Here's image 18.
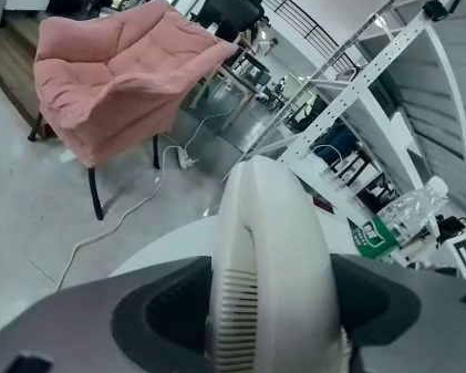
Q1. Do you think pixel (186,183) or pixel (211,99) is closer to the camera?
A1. pixel (186,183)

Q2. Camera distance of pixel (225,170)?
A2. 137.6 cm

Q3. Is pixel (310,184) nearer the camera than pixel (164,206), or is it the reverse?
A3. pixel (310,184)

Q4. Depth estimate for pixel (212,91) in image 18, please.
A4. 159.2 cm

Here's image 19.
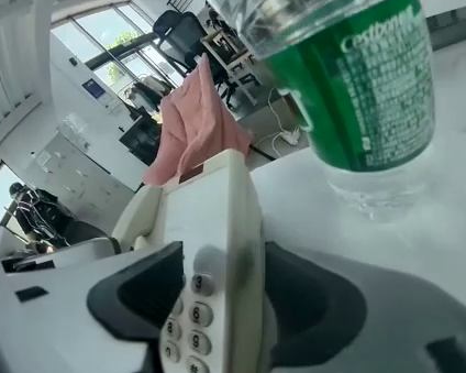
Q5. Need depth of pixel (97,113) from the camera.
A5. 242.4 cm

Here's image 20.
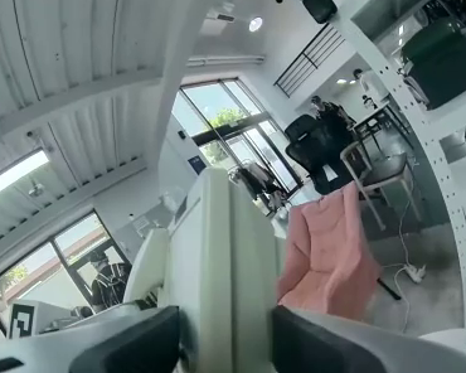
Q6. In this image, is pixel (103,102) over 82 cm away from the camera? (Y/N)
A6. Y

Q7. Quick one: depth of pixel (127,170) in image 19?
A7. 254.3 cm

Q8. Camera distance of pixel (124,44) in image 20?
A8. 143.1 cm

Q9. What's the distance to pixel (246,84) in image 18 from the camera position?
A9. 107.6 cm

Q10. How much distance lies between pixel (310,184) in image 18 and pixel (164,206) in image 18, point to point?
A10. 79.7 cm

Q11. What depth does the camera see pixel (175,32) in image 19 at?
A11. 105.8 cm

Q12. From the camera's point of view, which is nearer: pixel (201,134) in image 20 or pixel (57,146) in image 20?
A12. pixel (57,146) in image 20

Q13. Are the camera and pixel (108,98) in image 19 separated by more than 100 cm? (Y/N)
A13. Y

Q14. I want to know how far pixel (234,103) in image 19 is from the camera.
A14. 163.5 cm

